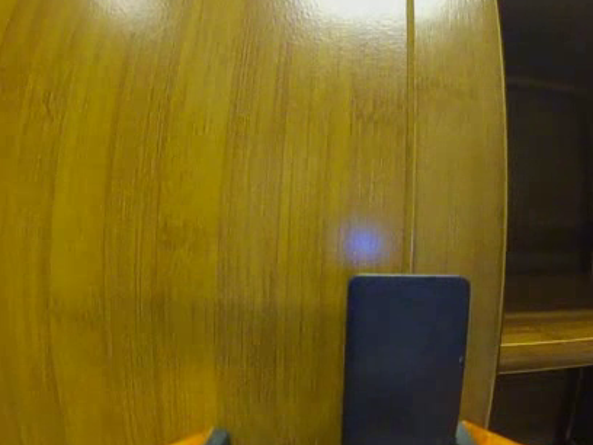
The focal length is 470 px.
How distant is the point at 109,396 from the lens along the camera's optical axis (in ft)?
0.484

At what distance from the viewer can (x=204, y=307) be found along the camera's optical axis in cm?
14.8

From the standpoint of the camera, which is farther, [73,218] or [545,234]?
[545,234]

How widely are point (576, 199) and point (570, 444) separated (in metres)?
0.356

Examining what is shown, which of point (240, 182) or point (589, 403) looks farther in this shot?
point (589, 403)

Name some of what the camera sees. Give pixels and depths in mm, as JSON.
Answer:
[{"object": "dark upright handle", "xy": [403, 437], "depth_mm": 118}, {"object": "wooden shoe cabinet", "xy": [169, 172], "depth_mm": 150}]

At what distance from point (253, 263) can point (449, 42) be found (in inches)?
4.35

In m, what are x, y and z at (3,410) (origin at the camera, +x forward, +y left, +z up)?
(0.147, 0.121, -0.085)

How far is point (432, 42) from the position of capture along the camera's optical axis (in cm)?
14.8

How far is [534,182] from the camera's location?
49.4 centimetres

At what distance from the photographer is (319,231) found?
148 millimetres

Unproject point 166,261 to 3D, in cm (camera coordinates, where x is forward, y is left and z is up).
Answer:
(14.9, 4.3, -1.4)

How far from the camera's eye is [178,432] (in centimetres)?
14.7

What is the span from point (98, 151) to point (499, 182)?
13.8cm

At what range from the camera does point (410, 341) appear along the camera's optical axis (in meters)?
0.119

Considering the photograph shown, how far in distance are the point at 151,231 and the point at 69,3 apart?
0.372 feet

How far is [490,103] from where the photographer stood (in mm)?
146
